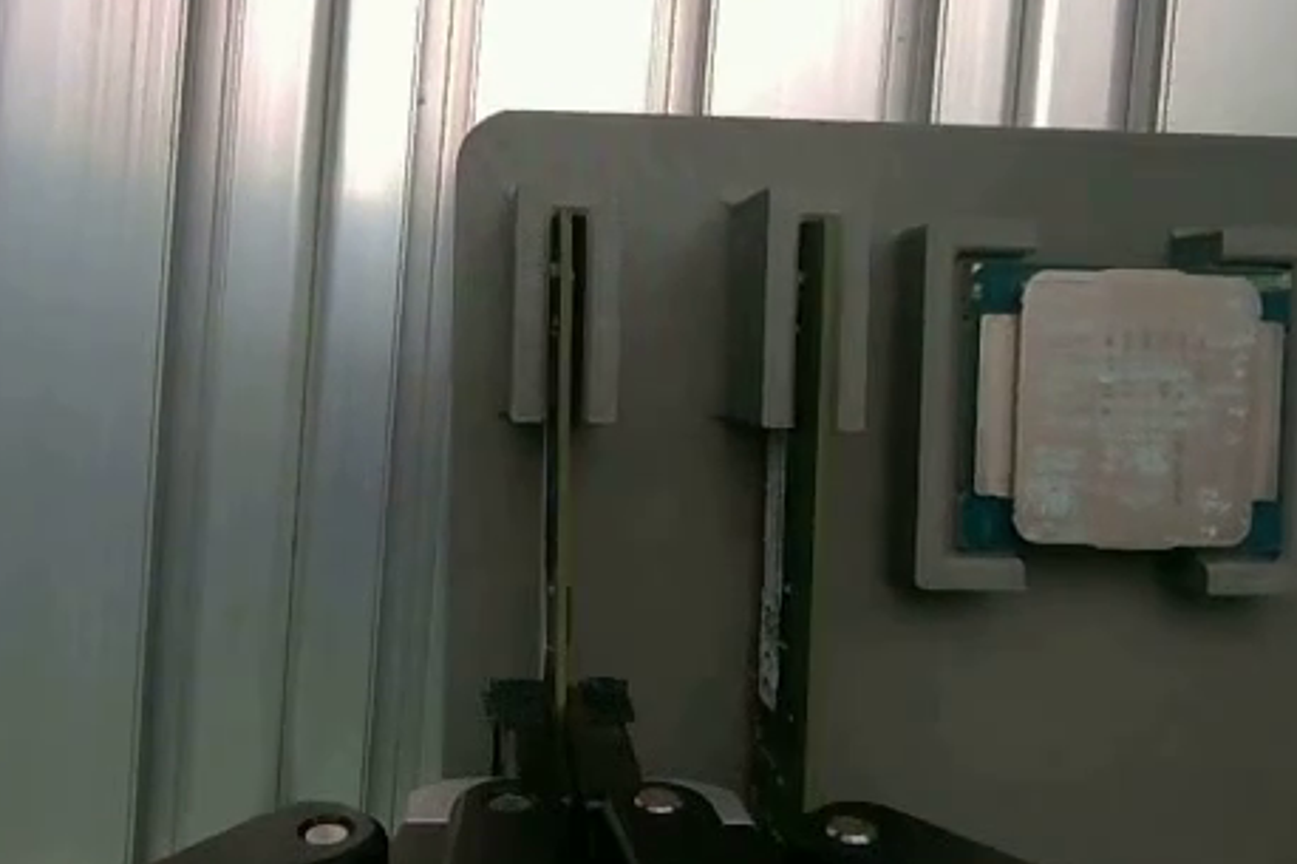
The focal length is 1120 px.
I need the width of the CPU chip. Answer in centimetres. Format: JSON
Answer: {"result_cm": 4.8}
